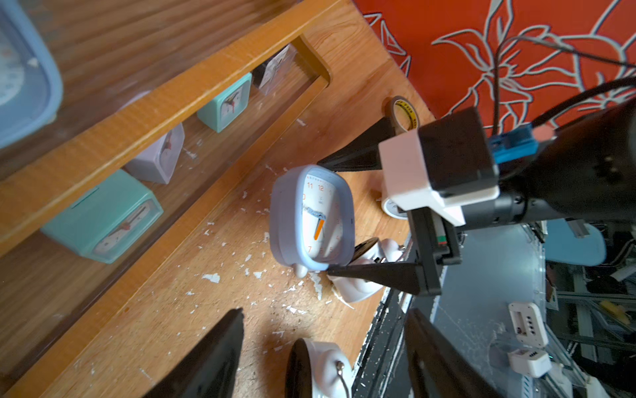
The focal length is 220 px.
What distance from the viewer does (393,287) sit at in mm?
201

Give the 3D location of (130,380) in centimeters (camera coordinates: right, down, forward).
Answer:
(-17.5, 16.1, 20.3)

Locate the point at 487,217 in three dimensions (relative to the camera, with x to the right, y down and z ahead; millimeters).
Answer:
(144, 20, 193)

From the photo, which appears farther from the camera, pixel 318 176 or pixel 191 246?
pixel 191 246

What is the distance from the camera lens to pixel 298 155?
0.360m

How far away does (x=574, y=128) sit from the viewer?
0.502ft

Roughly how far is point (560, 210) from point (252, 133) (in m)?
0.336

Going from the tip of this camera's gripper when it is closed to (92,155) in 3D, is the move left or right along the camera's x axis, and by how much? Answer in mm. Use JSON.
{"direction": "left", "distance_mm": 112}

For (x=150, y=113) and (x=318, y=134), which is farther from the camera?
(x=318, y=134)

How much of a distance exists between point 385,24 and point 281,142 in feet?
1.721

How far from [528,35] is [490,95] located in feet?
0.438

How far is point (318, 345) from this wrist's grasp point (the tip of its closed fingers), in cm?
18.2

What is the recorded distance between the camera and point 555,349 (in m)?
0.613

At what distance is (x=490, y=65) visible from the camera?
0.562m

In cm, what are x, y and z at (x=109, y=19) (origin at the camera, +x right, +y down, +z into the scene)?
(-25.6, -19.5, 26.8)

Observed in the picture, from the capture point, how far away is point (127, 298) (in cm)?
19.8

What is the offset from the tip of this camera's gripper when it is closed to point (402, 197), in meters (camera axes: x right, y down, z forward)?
(0.045, -0.048, 0.029)

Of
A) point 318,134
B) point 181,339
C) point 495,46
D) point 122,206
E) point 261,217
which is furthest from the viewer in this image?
point 495,46

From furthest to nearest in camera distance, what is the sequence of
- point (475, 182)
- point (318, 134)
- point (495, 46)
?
point (495, 46) → point (318, 134) → point (475, 182)

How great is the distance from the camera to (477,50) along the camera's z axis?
1.823ft

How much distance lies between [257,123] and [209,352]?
0.308 metres

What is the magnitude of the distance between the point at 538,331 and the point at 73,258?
836mm

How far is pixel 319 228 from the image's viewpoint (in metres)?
0.225

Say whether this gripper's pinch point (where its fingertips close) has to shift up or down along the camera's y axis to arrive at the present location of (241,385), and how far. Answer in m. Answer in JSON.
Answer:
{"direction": "down", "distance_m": 0.148}

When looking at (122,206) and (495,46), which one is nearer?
(122,206)

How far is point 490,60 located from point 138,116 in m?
0.730

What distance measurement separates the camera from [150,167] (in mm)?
201
